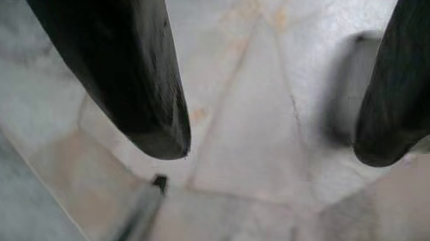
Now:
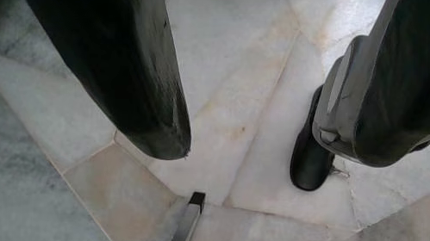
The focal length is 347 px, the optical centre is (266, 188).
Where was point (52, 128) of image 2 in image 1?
[16, 115]
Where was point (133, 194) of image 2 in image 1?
[96, 179]
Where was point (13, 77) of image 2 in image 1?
out of view
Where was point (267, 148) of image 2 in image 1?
[228, 130]
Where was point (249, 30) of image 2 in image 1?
[208, 13]
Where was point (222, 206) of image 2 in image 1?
[184, 188]
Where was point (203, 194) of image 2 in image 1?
[165, 178]
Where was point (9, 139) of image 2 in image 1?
out of view
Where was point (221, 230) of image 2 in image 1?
[183, 212]
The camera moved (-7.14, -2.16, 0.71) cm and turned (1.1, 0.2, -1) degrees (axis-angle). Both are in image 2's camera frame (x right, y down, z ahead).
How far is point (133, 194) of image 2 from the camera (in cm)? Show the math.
Match in image 1: (96, 179)
Lens distortion: small
With the camera's turn undone = (96, 179) rotated by (-1.1, -0.2, 1) degrees = (95, 183)
Parallax in x = 95 - 133 = -38 px
Pixels from centre = 95 - 266 = -171 px
Depth = (focal length * move right - pixels from centre * move ahead) / parallax = (347 * (-7.14) - (-171) * 0.71) / (-38) = (-2477.58 - (-121.41)) / (-38) = -2356.17 / (-38) = 62.0 cm
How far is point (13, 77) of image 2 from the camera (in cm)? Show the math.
Match in image 1: out of view, so can't triangulate
Estimated depth ~ 62.8 cm
